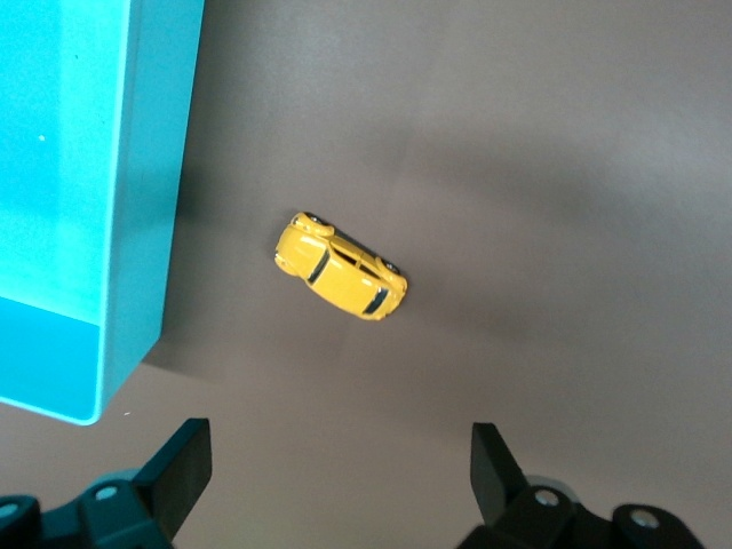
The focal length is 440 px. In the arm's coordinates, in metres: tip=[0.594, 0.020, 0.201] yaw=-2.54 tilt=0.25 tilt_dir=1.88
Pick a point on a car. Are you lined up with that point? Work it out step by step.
Car: pixel (341, 281)
Going straight down, the gripper lands at: (372, 286)
Error right in the image ≈ -0.022 m
Error up in the image ≈ 0.004 m
Image right, in the arm's axes = (cos(yaw), sin(yaw)) = (cos(-2.54), sin(-2.54)) = (-0.824, -0.566)
Image up, in the arm's axes = (-sin(yaw), cos(yaw)) = (0.566, -0.824)
Move = error right · image right + error up · image up = -0.022 · (-0.824, -0.566) + 0.004 · (0.566, -0.824) = (0.020, 0.009) m
New position = tip + move = (0.594, 0.020) + (0.020, 0.009) = (0.614, 0.029) m
Length of the move = √(0.020² + 0.009²) = 0.022 m
Lined up (within 0.02 m)? 0.022 ≥ 0.02, so no
